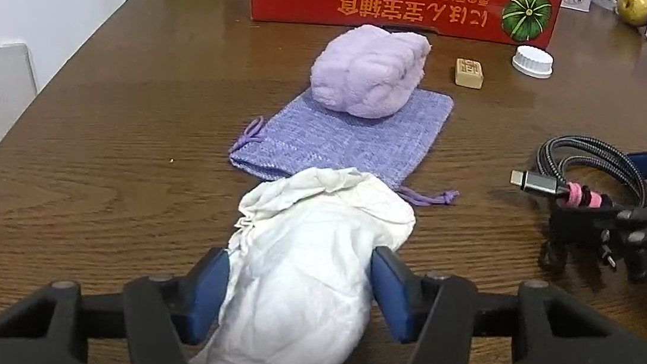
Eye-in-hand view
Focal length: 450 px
Input: Of the small tan block seen at x=470, y=73 or the white cloth pouch, which would a left-moving sweep hit last?
Output: The white cloth pouch.
Input: Turned a quarter turn clockwise, would the white lid sit above the white cloth pouch in the picture?
Output: No.
Input: Trimming the image from the top edge downward, which of the white cloth pouch or the white lid stays visible longer?
Output: The white cloth pouch.
Input: With equal real widths, which would appear narrower in the image: the white cloth pouch or the small tan block seen at x=470, y=73?
Output: The small tan block.
Input: Scanning the photo from its left edge to its right, does the centre come after or before the small tan block seen at x=470, y=73?
Output: Before.
